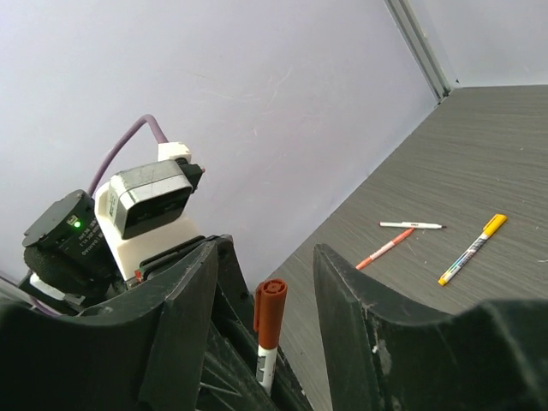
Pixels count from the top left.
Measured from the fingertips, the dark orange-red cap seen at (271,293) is 0.9 inches away.
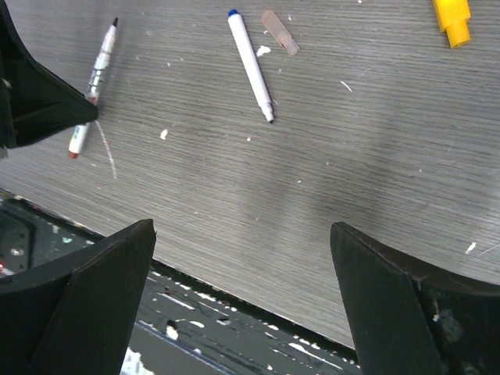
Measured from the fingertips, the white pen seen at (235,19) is 6.0 inches away.
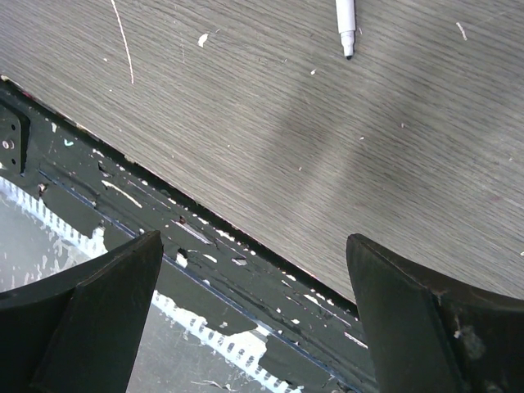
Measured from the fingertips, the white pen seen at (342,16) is 5.0 inches away.
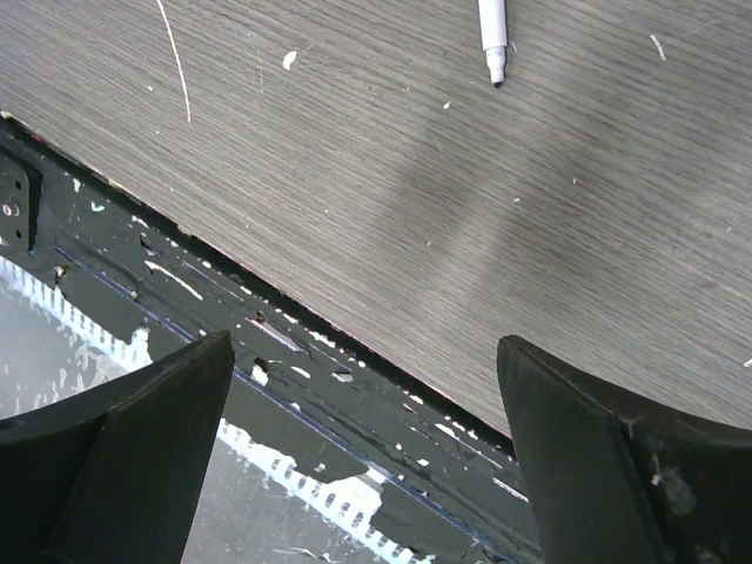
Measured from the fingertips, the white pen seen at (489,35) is 4.9 inches away.
